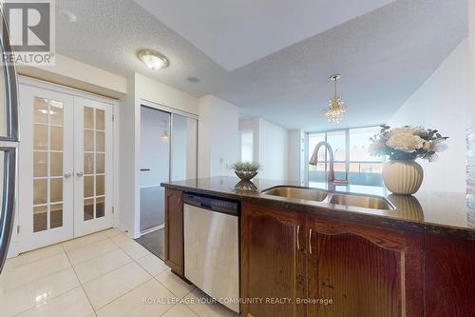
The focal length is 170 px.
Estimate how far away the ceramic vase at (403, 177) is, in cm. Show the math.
Edge pixels: (383, 177), (423, 177)
Physical span: about 25.7 cm
Apparent span = 423 - 383 = 40 px
Distance from the camera = focal length * physical span / apparent span = 170 * 25.7 / 40 = 109.2 cm
